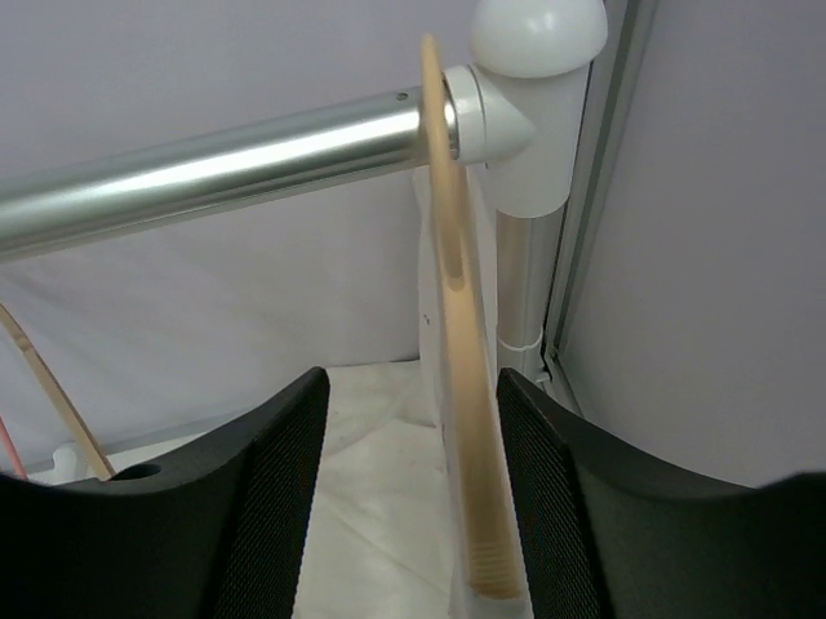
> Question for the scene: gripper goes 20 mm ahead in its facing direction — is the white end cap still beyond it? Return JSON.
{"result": true}
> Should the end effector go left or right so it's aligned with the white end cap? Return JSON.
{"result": "right"}
